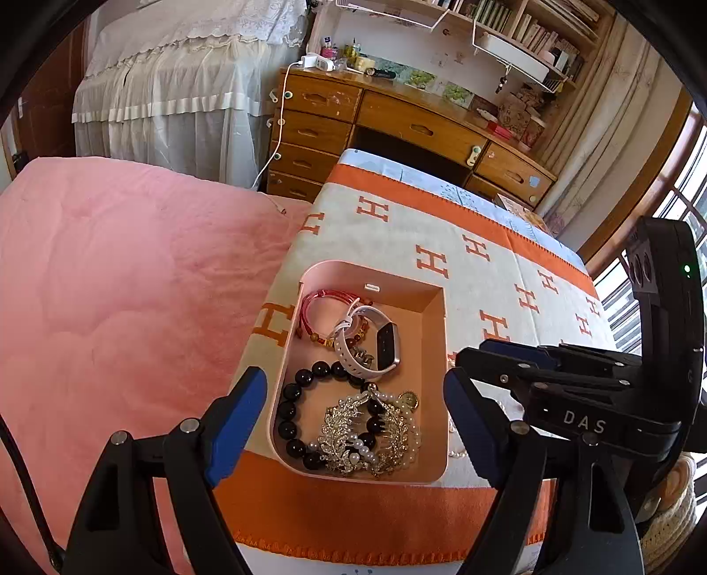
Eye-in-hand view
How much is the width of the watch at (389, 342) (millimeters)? ~60 millimeters.
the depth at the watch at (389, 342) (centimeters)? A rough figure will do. ~23 centimeters.
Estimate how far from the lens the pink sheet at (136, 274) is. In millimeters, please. ~362 millimeters.
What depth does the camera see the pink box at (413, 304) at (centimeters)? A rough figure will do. ~28 centimeters.
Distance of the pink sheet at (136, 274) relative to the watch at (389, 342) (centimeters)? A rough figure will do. ~43 centimeters.
